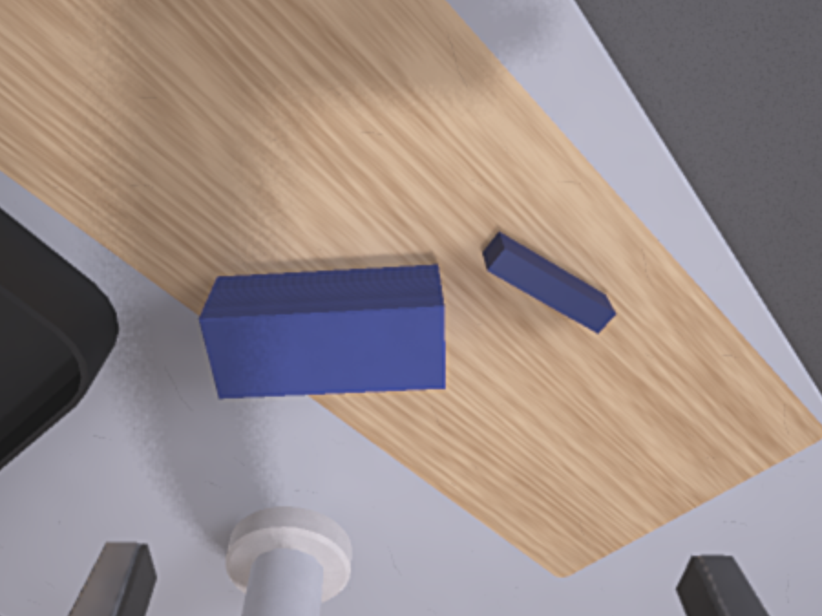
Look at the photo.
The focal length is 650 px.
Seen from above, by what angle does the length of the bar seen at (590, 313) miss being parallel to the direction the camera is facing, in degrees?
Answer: 54
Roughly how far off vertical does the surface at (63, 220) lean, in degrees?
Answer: 88
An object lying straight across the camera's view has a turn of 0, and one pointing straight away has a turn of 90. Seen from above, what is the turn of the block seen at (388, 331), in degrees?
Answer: 2
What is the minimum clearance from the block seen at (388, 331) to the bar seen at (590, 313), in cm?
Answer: 2.4
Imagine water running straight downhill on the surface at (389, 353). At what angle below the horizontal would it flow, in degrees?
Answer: 0
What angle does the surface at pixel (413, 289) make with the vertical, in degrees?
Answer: 0
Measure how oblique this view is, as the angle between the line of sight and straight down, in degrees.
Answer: 32
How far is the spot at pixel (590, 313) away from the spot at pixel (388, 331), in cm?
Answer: 11.0
